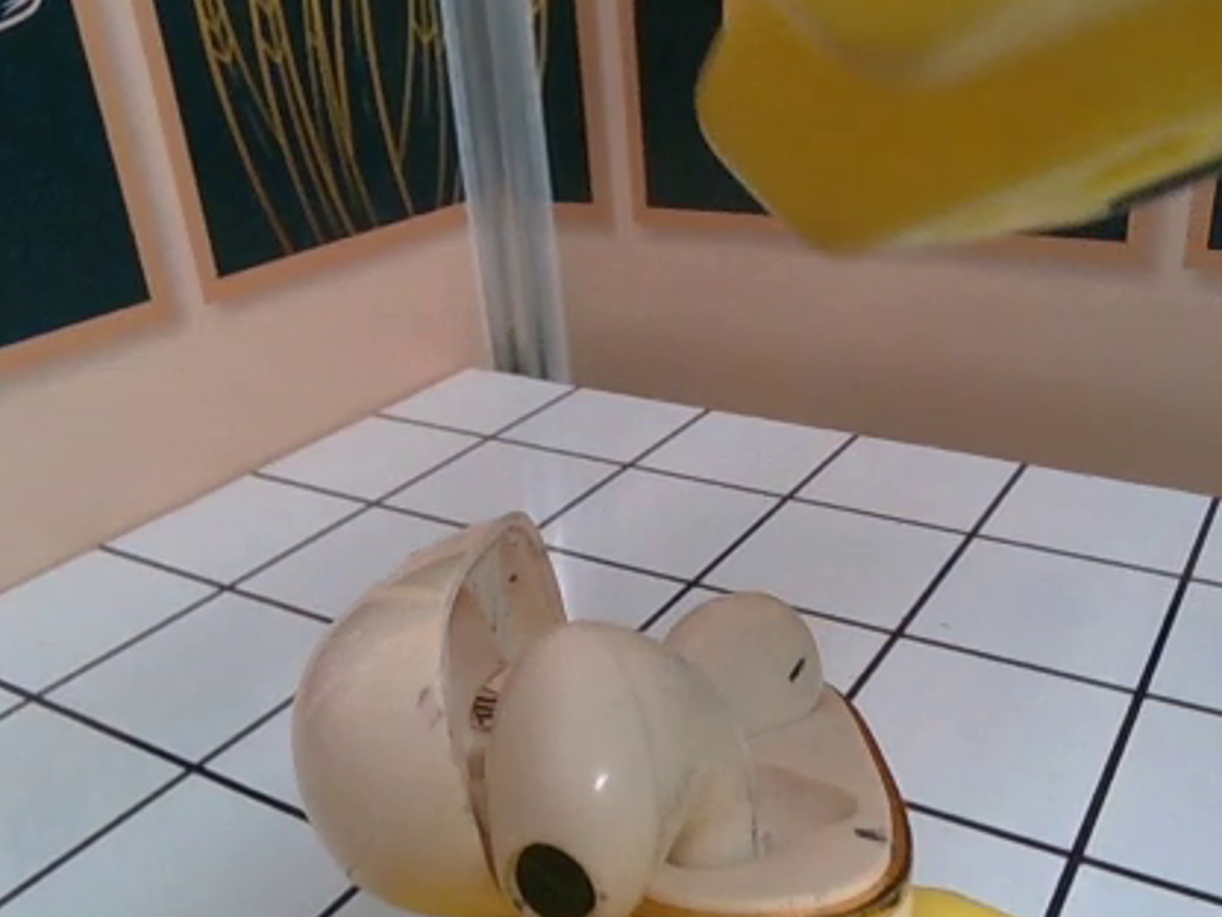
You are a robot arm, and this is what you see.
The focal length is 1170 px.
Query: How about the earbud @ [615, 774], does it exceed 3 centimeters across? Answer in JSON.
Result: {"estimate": false}
